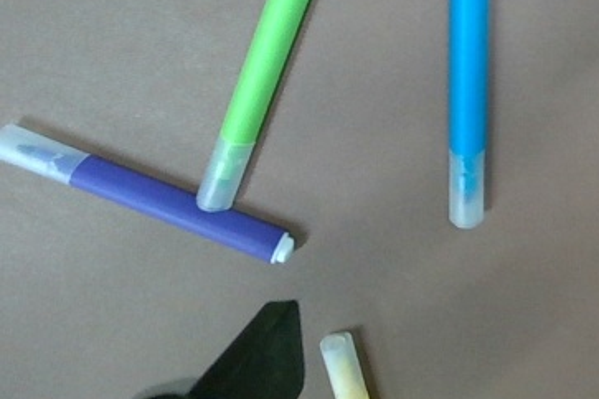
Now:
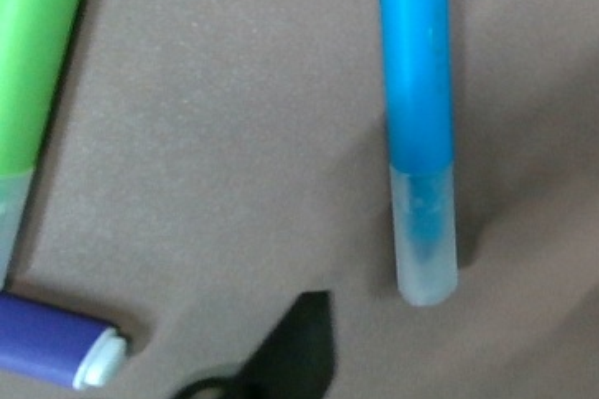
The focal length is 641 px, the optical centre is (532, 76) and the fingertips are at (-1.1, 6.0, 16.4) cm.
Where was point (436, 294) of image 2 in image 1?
[471, 222]
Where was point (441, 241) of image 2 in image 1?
[475, 193]
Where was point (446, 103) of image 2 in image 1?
[482, 118]
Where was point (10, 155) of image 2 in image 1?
[245, 134]
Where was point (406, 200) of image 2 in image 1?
[457, 169]
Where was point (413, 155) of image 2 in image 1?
[462, 146]
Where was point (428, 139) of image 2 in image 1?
[471, 137]
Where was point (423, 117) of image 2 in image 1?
[469, 126]
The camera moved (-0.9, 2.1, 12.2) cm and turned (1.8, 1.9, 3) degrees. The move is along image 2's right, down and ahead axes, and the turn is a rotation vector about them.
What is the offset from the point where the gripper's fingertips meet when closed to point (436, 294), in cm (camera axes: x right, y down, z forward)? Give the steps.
Same point in image 1: (471, 222)
Lens distortion: small
Without the rotation = (471, 222) rotated by (-1.8, -1.9, -3) degrees = (457, 247)
Disparity in y = 247 - 294 = -47 px
Pixels from centre = 247 - 76 = 171 px
Depth = (focal length · move down - pixels from centre · move ahead) / disparity = (641 · 2.1 - 171 · 12.2) / (-47) = (1346.1 - 2086.2) / (-47) = -740.1 / (-47) = 15.7 cm
Right of the camera = (x - centre x) · depth / focal length = (436 - 532) · 15.7 / 641 = -2.4 cm
Down from the camera = (y - centre y) · depth / focal length = (294 - 76) · 15.7 / 641 = 5.3 cm
Offset = (right, down, depth) - fingertips = (-2.4, 5.3, 15.7) - (-1.1, 6.0, 16.4) = (-1.3, -0.7, -0.7) cm
Between the fingers? yes
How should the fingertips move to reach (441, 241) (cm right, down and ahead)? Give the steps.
Same point in image 1: (475, 193)
Lens distortion: small, but there's too little parallax to triangulate reliably
Depth by eye ≈ 15.3 cm
Right of the camera = (x - centre x) · depth / focal length = (441 - 532) · 15.3 / 641 = -2.2 cm
Down from the camera = (y - centre y) · depth / focal length = (241 - 76) · 15.3 / 641 = 3.9 cm
Offset = (right, down, depth) - fingertips = (-2.2, 3.9, 15.3) - (-1.1, 6.0, 16.4) = (-1.1, -2.1, -1.1) cm
Between the fingers? no
